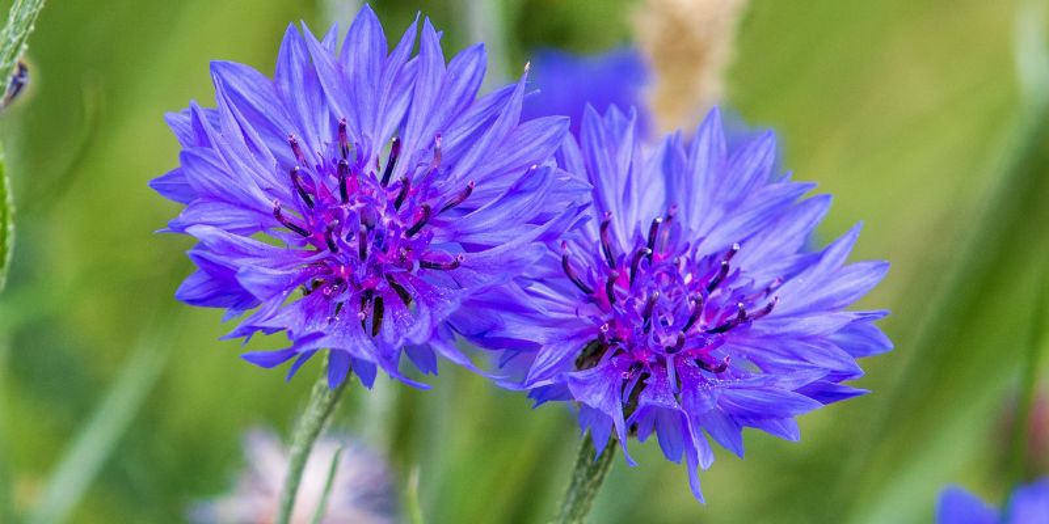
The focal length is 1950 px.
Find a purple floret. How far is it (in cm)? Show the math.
Position in the image: (687, 298)
Opposite edges: (455, 317), (884, 313)
Span in pixels = sqrt((884 - 455)^2 + (317 - 313)^2) = 429 px
True span ≈ 4.0 cm
Distance = focal length * true span / span in pixels = 1950 * 4.0 / 429 = 18.2 cm
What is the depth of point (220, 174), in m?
0.166
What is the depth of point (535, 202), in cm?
16.5
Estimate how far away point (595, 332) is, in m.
0.178
